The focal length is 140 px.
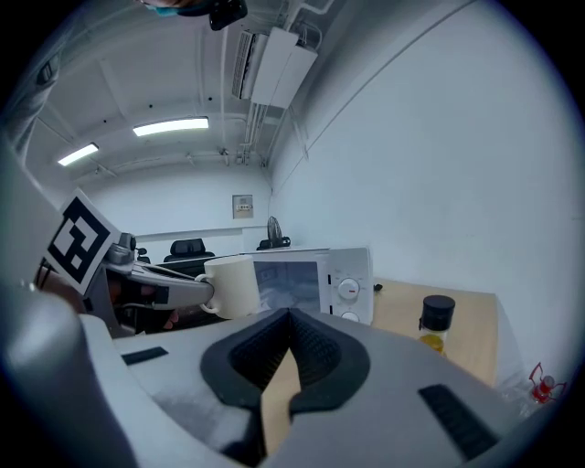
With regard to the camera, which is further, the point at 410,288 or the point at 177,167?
the point at 177,167

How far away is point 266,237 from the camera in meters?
3.206

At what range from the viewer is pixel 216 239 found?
109.91 inches

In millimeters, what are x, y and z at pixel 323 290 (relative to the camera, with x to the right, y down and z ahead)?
(75, 128, 320)

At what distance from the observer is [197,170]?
101.04 inches

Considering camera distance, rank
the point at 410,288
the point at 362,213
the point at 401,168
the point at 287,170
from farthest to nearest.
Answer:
1. the point at 287,170
2. the point at 362,213
3. the point at 401,168
4. the point at 410,288

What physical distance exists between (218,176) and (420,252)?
11.512 ft

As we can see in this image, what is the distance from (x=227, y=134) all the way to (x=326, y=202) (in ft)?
8.070

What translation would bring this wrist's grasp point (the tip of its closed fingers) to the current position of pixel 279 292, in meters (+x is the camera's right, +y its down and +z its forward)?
(-0.051, 0.194, 0.486)

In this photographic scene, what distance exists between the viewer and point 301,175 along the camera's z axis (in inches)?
69.75

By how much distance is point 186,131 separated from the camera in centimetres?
178.2

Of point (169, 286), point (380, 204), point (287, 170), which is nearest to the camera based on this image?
point (169, 286)

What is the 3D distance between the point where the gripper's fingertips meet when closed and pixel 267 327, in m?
0.035

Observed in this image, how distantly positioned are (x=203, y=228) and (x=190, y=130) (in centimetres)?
196.6

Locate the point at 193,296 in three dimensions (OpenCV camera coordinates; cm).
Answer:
(-11.3, 6.7, 13.1)

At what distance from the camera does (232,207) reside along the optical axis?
2883 millimetres

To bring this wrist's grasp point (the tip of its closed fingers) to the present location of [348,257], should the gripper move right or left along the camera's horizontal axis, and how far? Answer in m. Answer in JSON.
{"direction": "right", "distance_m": 0.117}

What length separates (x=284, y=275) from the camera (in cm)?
68.4

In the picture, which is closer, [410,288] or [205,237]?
[410,288]

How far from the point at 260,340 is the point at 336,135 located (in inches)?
58.01

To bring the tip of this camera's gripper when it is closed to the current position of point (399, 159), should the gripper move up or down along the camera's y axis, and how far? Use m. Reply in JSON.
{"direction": "up", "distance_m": 0.507}

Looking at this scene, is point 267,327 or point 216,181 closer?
point 267,327

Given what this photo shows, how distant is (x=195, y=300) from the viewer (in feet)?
0.435

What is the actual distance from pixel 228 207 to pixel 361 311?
3141 millimetres

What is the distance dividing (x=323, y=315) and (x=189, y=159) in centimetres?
348.7

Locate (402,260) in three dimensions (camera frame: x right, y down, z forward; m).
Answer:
(0.637, 0.128, 0.668)

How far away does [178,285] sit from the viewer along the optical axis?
11.7 centimetres
